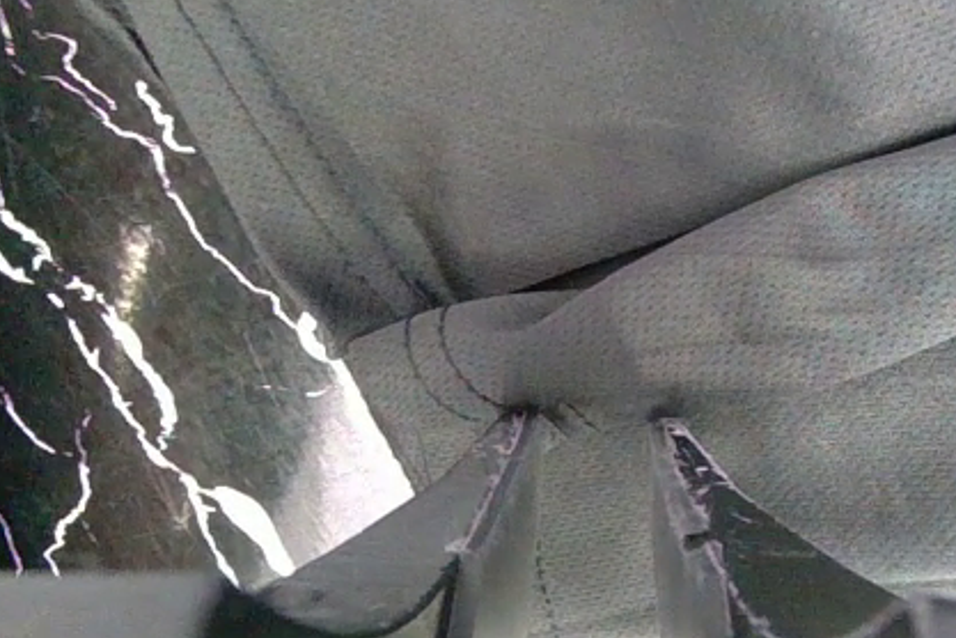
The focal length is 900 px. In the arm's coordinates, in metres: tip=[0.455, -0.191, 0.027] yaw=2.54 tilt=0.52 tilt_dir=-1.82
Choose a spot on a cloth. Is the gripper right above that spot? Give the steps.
Cloth: pixel (938, 58)
Going straight down, the gripper lands at: (598, 422)
Gap right in the image ≈ 0.048 m
Gap up in the image ≈ 0.062 m
Image right, in the arm's axes = (cos(yaw), sin(yaw)) = (cos(2.54), sin(2.54)) = (-0.824, 0.566)
Image up, in the arm's axes = (-sin(yaw), cos(yaw)) = (-0.566, -0.824)
Move = gap right * image right + gap up * image up = 0.048 * (-0.824, 0.566) + 0.062 * (-0.566, -0.824) = (-0.075, -0.024) m
Goal = tip + move = (0.455, -0.191) + (-0.075, -0.024) = (0.380, -0.215) m
Length of the move = sqrt((-0.075)^2 + (-0.024)^2) = 0.079 m
Lined up (within 0.02 m)? 0.079 >= 0.02, so no
